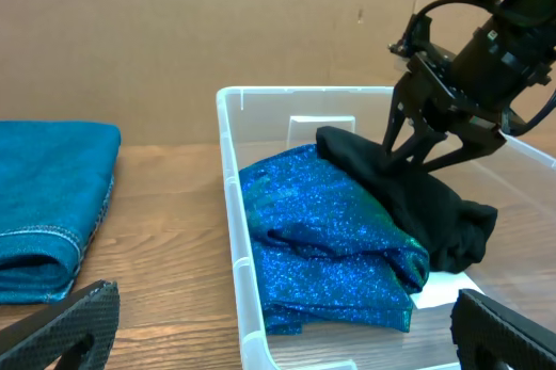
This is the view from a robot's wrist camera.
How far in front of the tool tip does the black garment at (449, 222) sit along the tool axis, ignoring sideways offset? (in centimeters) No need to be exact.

19

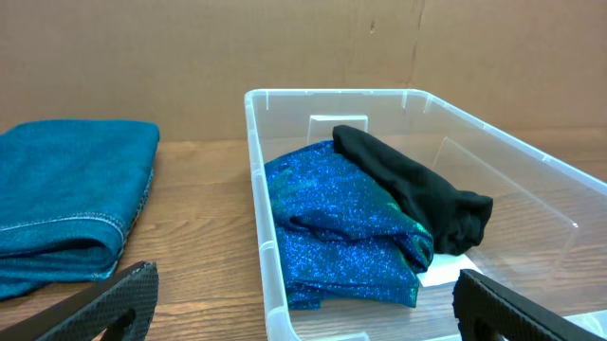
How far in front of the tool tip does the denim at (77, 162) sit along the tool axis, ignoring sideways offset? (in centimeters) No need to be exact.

28

